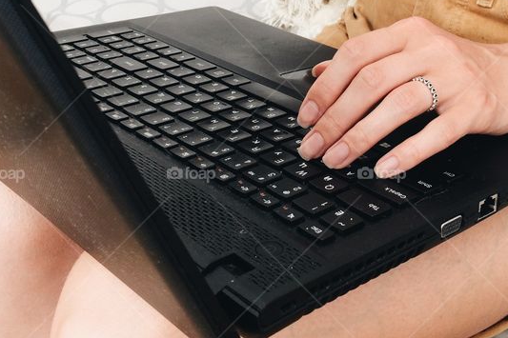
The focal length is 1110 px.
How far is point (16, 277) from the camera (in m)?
0.72
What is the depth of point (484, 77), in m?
0.64
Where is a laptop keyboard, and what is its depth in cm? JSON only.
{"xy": [235, 134], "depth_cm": 65.8}
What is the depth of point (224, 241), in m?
0.56
